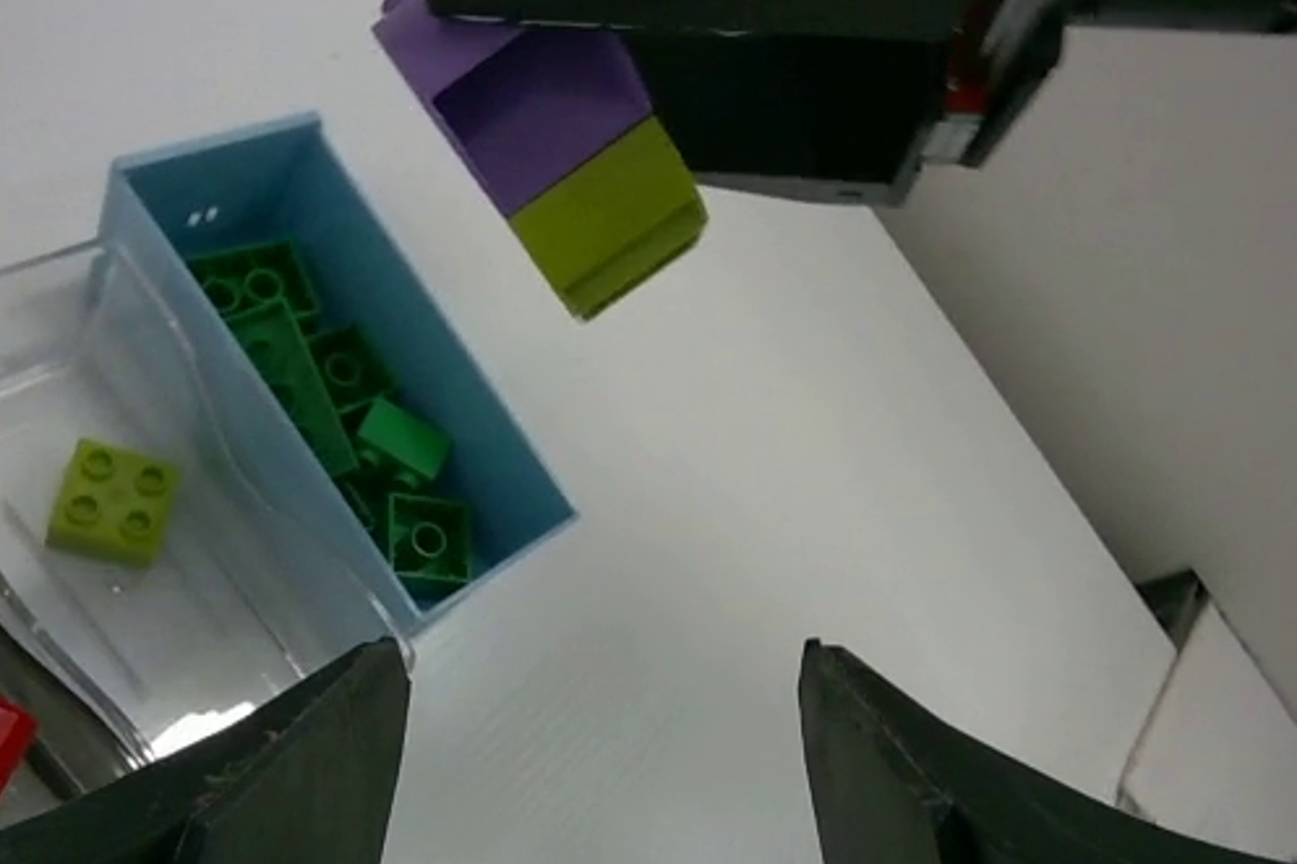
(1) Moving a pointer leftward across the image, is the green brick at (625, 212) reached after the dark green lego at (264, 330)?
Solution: no
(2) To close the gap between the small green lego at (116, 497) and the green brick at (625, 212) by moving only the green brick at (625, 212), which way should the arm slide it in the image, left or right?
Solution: left
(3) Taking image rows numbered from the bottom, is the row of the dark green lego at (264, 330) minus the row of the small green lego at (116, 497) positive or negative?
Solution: positive
